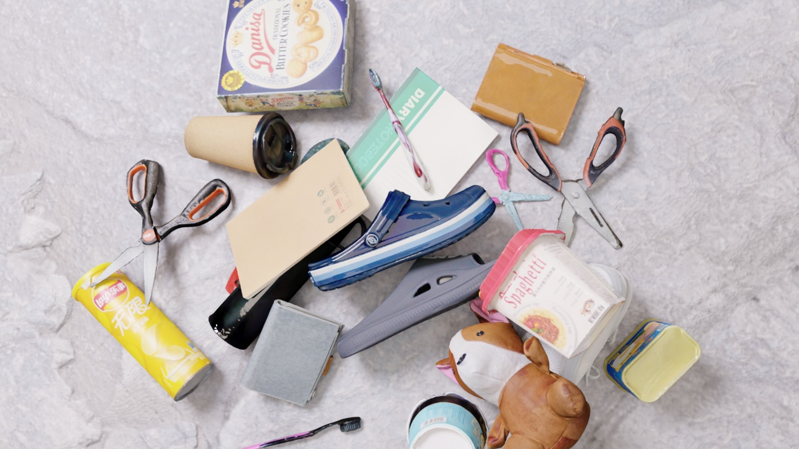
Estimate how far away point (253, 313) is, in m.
0.754
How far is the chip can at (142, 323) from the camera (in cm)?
80.3
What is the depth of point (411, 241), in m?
0.692
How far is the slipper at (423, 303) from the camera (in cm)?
74.4
